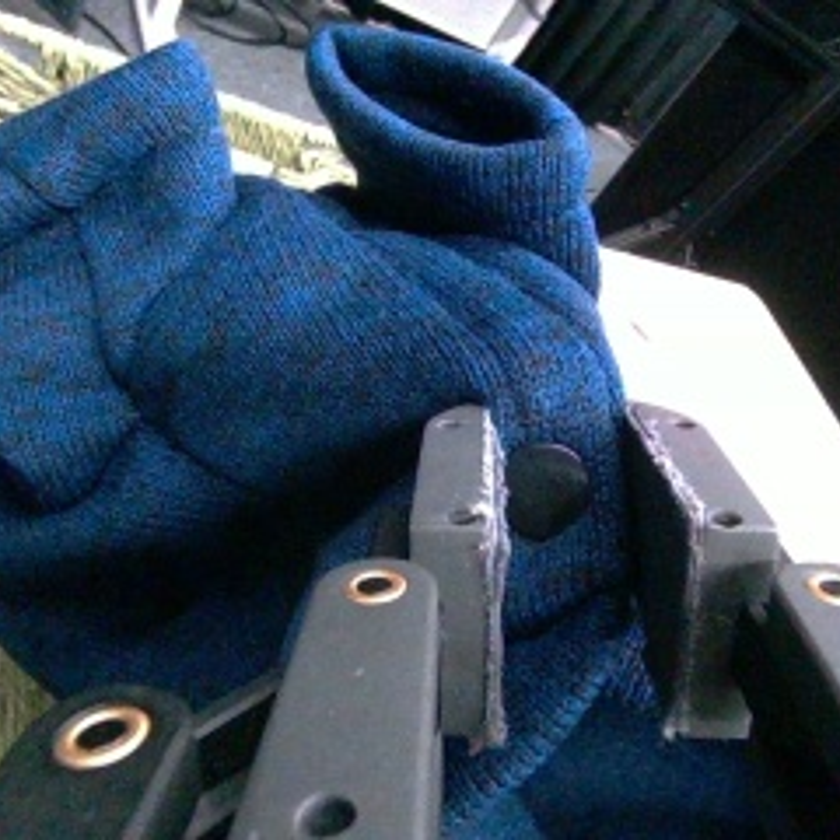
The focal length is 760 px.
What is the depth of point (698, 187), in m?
1.726
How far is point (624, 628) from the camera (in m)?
0.109
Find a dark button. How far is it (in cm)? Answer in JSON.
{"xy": [547, 484], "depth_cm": 10.8}
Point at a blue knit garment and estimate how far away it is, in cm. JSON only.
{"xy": [187, 351], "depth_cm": 12.0}
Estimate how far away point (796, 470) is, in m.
0.643
